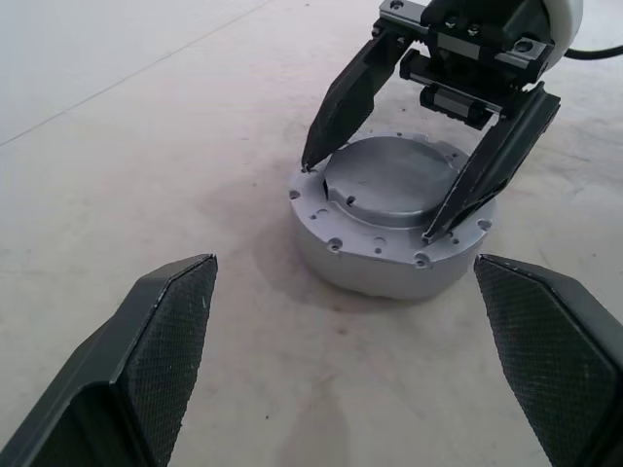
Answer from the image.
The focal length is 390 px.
Input: Give me the depth of the motor housing located at (369, 263). Reply in plain English.
Output: Estimated at 15.3 centimeters.
Input: Give me the depth of the flat round lid located at (389, 181). Reply in plain English.
Output: Estimated at 17.2 centimeters.
Input: Give me the depth of the point at (128, 235). Reply in plain English.
Output: Estimated at 20.1 centimeters.
